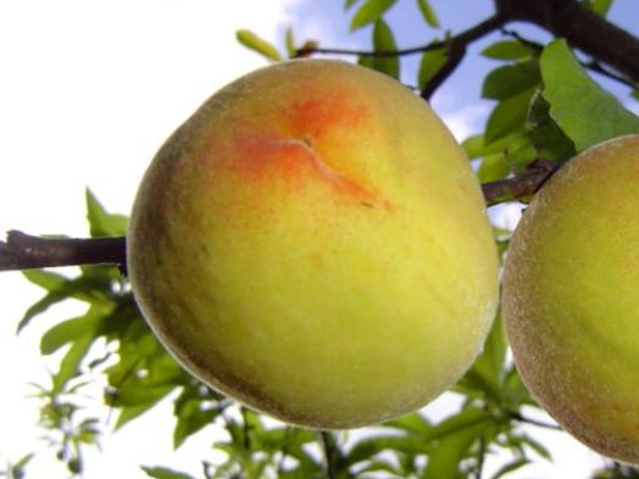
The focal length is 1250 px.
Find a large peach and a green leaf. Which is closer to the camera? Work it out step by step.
Large peach: pixel (315, 246), depth ≈ 20.6 cm
Green leaf: pixel (583, 101), depth ≈ 26.5 cm
Comparison: 20.6 < 26.5
Answer: large peach
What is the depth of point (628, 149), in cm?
24.7
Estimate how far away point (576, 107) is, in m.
0.26
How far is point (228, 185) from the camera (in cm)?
21.1
